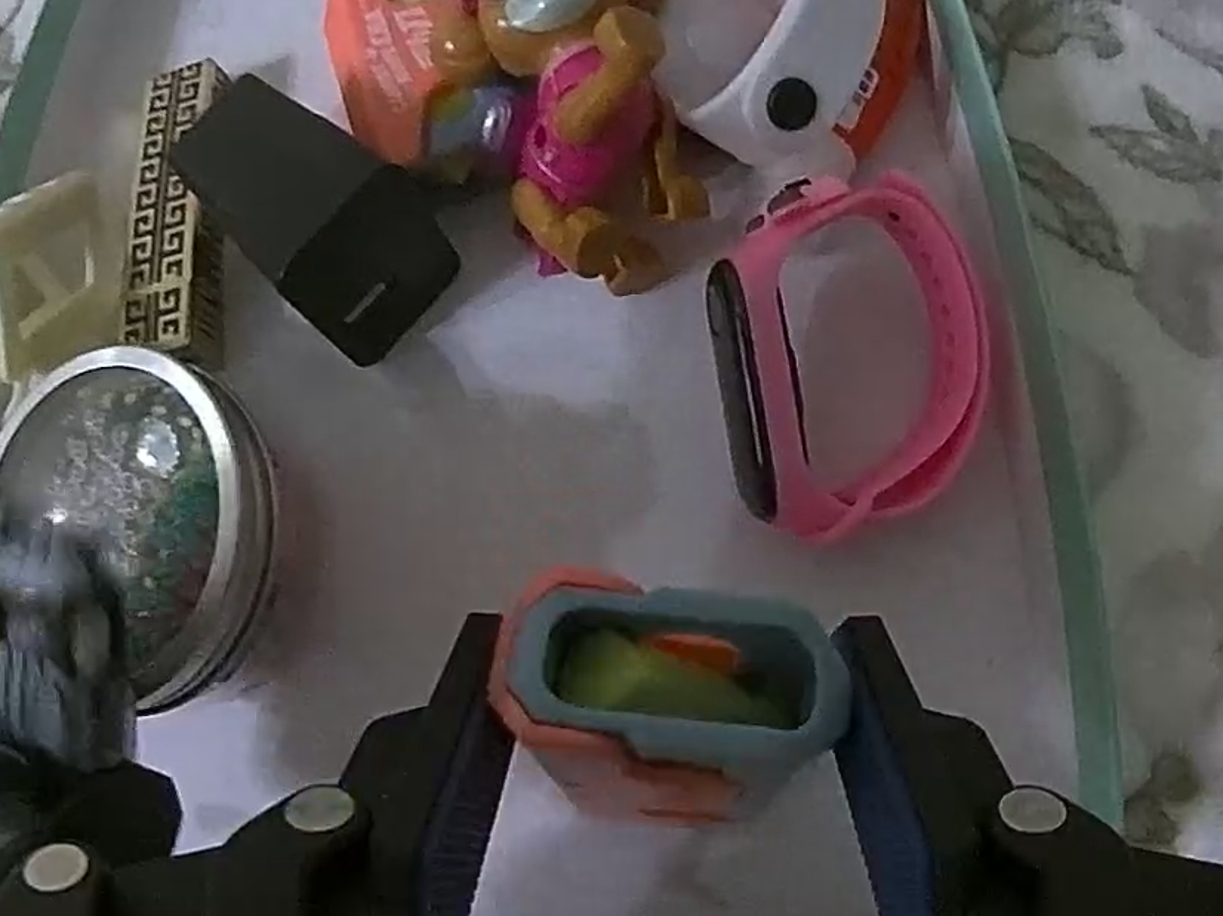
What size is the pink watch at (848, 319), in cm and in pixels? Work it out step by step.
True size ≈ 6.0 cm
Endpoints: (825, 179), (881, 520)
Apparent size = √((881 - 825)² + (520 - 179)²) = 346 px
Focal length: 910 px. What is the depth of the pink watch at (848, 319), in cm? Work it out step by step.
Distance = focal length × true size / apparent size = 910 × 6.0 / 346 = 15.8 cm
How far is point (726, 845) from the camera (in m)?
0.150
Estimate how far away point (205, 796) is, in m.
0.156
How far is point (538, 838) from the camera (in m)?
0.152
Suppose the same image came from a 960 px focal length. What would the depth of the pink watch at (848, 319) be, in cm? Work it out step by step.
Distance = focal length × true size / apparent size = 960 × 6.0 / 346 = 16.6 cm
